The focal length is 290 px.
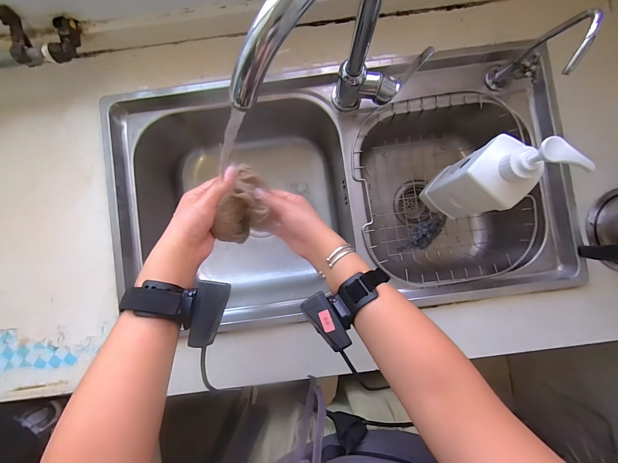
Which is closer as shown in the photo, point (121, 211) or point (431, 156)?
point (121, 211)

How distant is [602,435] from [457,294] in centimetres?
80.6

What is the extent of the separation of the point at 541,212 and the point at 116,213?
71.2cm

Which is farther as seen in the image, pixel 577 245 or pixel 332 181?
pixel 332 181

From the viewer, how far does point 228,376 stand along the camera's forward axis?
462 mm

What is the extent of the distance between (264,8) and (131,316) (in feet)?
0.955

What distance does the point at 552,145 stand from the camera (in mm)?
313

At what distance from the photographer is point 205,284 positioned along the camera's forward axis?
323 mm

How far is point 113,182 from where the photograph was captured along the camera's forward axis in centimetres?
48.5

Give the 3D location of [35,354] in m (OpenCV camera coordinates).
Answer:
(-0.444, 0.200, 0.479)

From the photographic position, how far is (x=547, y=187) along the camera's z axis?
0.493 m

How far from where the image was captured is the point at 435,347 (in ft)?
0.945

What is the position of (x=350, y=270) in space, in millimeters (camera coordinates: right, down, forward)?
(49, 47, 353)

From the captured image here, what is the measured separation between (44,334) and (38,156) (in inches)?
11.65

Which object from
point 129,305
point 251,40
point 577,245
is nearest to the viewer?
point 251,40

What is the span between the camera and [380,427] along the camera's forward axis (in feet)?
1.266

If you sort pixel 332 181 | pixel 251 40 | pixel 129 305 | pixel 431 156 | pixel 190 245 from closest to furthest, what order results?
pixel 251 40, pixel 129 305, pixel 190 245, pixel 332 181, pixel 431 156

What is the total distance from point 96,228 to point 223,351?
0.298 meters

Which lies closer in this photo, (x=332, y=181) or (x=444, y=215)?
(x=444, y=215)

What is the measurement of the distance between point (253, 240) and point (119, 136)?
0.326m

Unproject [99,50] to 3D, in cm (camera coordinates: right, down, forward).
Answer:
(-34.7, -30.0, 48.8)

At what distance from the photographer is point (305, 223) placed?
1.262ft

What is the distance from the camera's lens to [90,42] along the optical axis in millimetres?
469
